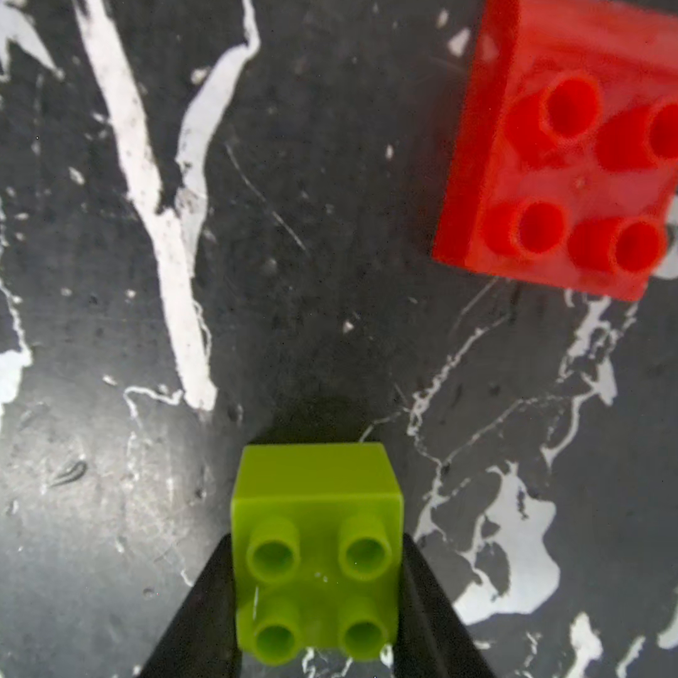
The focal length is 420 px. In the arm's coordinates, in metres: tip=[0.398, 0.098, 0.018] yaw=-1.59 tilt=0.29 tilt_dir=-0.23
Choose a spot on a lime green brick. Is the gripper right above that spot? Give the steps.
Lime green brick: pixel (317, 500)
Spot straight below the gripper: (321, 557)
Offset right in the image ≈ -0.002 m
Offset up in the image ≈ 0.022 m
Image right, in the arm's axes = (cos(yaw), sin(yaw)) = (cos(-1.59), sin(-1.59)) = (-0.019, -1.000)
Image up, in the arm's axes = (-sin(yaw), cos(yaw)) = (1.000, -0.019)
Move = offset right × image right + offset up × image up = -0.002 × (-0.019, -1.000) + 0.022 × (1.000, -0.019) = (0.022, 0.002) m
Goal = tip + move = (0.398, 0.098) + (0.022, 0.002) = (0.420, 0.100) m
Length of the move = √(0.022² + 0.002²) = 0.022 m
Lined up (within 0.02 m)? 0.022 ≥ 0.02, so no
